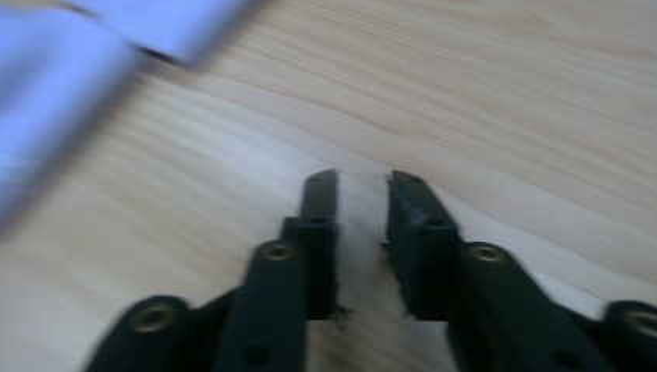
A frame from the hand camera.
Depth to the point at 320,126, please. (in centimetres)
~13.6 centimetres

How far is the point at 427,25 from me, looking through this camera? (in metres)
~0.164 metres

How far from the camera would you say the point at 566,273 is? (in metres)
~0.111 metres

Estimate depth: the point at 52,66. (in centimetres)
~14.4 centimetres

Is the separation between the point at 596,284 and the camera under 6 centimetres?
no

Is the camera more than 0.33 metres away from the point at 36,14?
no

